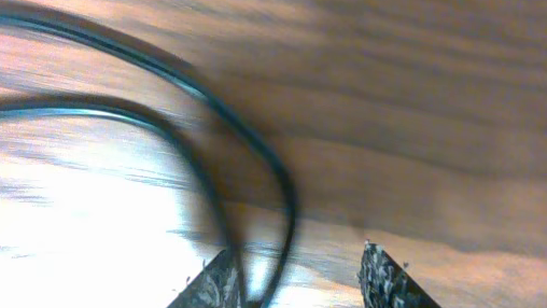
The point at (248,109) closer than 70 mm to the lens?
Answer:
No.
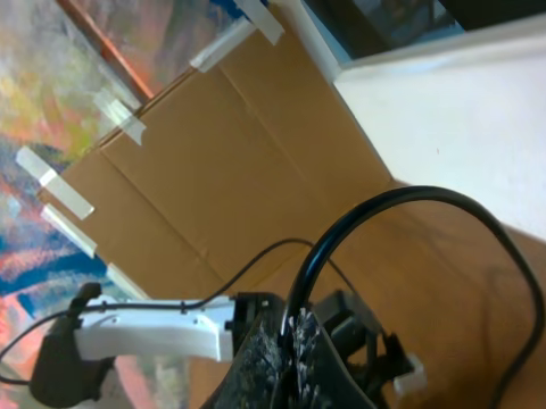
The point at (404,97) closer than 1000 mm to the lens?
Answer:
Yes.
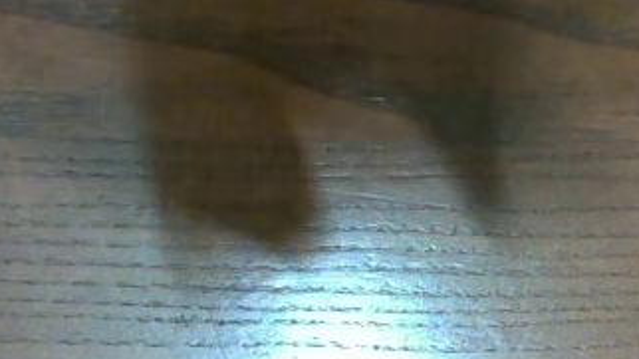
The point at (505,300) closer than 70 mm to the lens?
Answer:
No.
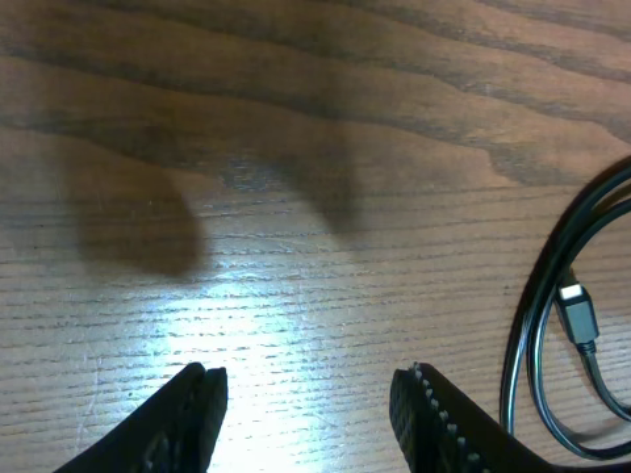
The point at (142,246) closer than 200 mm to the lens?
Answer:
Yes.
